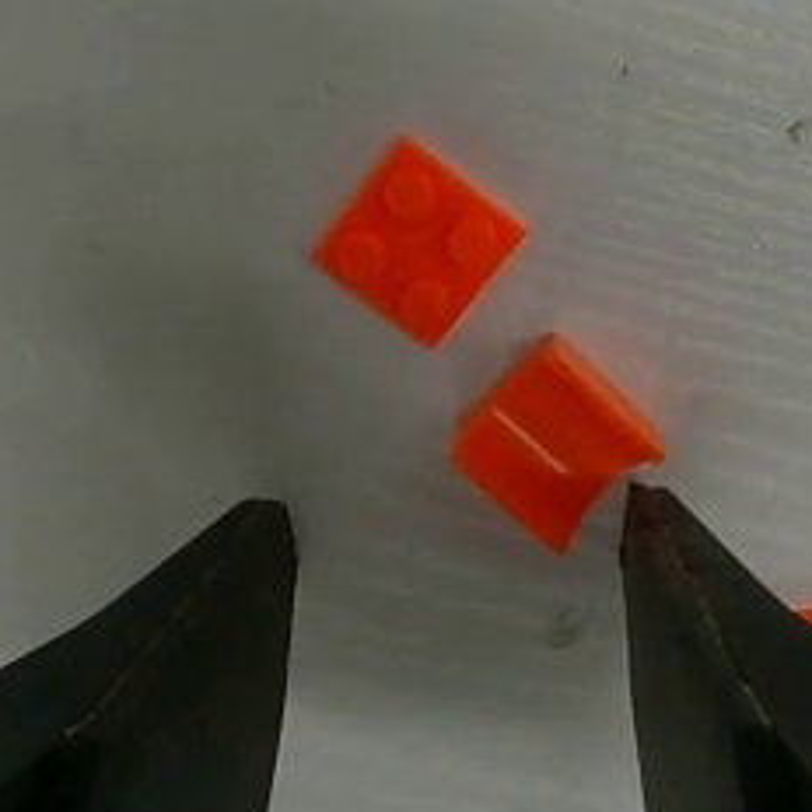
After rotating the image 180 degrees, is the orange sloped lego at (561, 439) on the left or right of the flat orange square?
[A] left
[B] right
A
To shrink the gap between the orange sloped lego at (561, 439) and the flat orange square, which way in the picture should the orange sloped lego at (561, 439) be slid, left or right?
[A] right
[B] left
B
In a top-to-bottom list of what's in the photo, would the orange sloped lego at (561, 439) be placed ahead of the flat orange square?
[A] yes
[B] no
B
